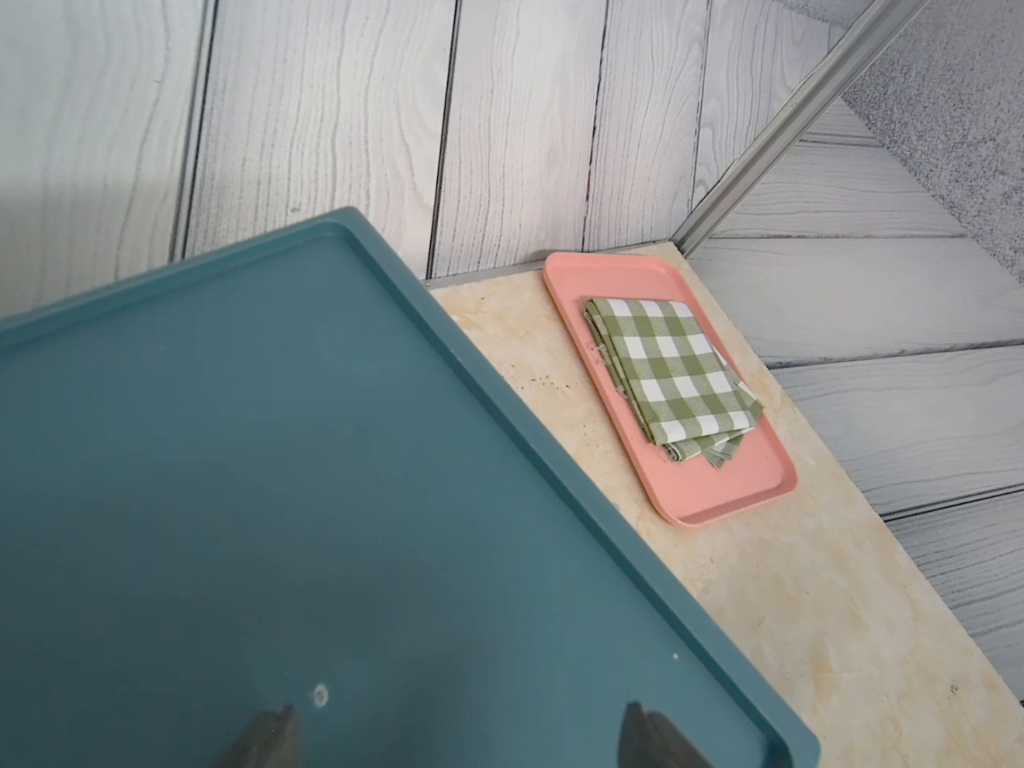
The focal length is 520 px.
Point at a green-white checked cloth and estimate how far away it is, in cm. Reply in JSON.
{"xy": [694, 403], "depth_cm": 54.1}
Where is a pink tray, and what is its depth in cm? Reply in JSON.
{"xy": [694, 494], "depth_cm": 50.2}
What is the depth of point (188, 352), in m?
0.130
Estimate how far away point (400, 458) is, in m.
0.135
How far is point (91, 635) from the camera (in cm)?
9.3
